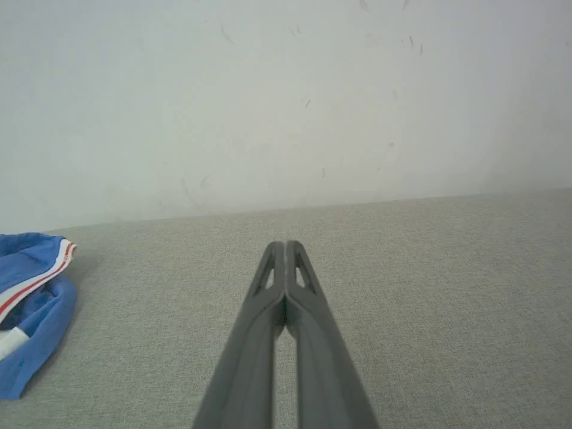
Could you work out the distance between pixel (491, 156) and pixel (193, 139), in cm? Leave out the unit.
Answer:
57.3
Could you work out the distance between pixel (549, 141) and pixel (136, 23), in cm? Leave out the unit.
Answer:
76.8
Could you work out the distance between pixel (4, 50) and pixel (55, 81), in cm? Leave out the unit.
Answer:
7.7
